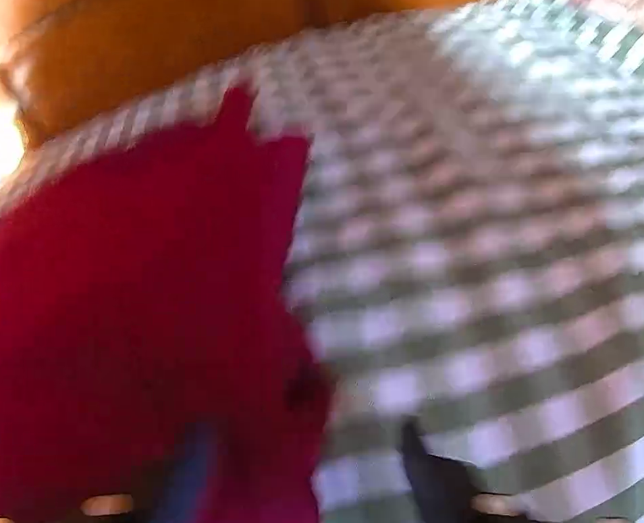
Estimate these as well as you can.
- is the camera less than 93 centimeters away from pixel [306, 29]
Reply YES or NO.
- YES
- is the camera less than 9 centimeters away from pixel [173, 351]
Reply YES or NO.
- NO
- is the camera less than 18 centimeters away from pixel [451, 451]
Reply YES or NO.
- YES
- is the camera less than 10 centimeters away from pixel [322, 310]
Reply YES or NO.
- NO
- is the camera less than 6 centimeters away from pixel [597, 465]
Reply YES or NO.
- NO
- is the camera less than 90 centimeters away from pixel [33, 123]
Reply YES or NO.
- YES
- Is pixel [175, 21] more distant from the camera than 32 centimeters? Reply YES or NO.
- YES
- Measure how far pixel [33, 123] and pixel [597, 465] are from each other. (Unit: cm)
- 65.7 centimeters or so.
